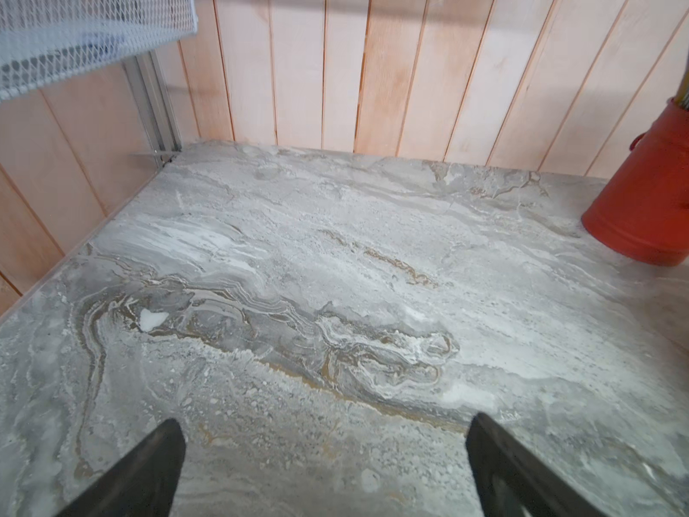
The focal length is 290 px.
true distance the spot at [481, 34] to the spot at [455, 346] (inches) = 14
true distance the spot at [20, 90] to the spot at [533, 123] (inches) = 21
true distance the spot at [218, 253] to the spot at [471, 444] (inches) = 9
